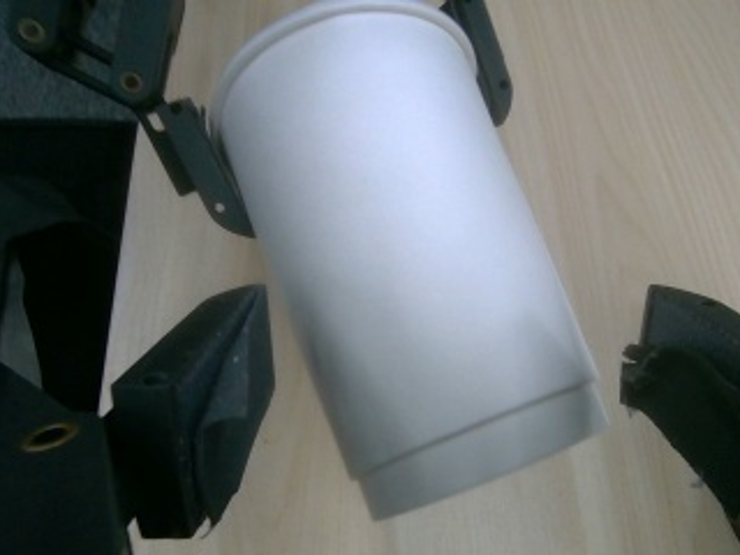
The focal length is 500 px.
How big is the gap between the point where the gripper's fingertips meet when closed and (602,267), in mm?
176

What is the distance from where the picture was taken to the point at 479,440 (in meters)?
0.094

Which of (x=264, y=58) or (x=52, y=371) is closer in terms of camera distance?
(x=264, y=58)

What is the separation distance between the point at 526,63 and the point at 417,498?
0.279 metres

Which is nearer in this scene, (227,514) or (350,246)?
(350,246)

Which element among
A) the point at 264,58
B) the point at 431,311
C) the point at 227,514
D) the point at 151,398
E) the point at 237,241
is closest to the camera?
the point at 151,398

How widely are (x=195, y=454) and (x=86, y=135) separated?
1.377 ft

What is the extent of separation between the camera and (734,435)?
0.067 meters

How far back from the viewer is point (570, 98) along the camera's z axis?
0.963 feet

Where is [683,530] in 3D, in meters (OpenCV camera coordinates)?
(0.138, 0.111, 0.209)

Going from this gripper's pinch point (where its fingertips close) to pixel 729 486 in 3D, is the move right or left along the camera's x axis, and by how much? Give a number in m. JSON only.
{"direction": "right", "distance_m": 0.035}

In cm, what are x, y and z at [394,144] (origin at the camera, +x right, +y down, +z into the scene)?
(0.6, -2.9, 11.1)

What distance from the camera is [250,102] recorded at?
127 mm

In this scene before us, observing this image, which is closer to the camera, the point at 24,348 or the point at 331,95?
the point at 331,95

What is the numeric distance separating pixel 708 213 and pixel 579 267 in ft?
0.329

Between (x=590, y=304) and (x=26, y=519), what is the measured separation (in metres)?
0.241

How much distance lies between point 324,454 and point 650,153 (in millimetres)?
251

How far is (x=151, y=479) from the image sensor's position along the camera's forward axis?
0.214ft

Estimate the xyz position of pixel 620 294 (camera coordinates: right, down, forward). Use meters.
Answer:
(0.129, 0.009, 0.249)

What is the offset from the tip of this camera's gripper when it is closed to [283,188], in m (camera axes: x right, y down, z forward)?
(-0.037, -0.027, 0.008)

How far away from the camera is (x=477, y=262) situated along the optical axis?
0.103m

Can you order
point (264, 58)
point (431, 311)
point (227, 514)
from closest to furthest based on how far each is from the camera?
1. point (431, 311)
2. point (264, 58)
3. point (227, 514)

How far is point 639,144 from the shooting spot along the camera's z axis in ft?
0.948

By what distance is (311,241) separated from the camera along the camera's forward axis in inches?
4.46

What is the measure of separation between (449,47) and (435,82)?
19 millimetres

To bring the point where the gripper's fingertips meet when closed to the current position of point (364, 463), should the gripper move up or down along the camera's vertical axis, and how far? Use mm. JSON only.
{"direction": "down", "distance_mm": 31}

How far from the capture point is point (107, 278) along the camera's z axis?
286 millimetres
